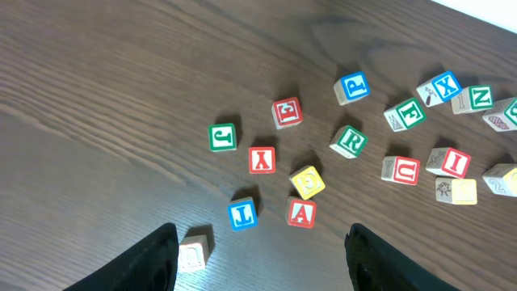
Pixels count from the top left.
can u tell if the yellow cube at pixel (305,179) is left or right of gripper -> Pretty sure it's right.
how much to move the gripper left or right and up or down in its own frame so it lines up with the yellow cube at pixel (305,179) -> In the gripper's own frame, pointing the fingers straight at the yellow cube at pixel (305,179) calls for a shift of 0.053 metres to the right and 0.098 metres down.
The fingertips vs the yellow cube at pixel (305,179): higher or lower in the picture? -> The fingertips are lower in the picture.
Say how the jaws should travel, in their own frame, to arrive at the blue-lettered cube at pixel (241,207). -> Move the gripper 0.022 metres to the left, 0.125 metres down and 0.170 metres forward.
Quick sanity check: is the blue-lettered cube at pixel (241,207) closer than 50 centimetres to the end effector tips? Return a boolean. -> true
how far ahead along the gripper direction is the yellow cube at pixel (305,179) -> 0.188 metres along the approach axis.
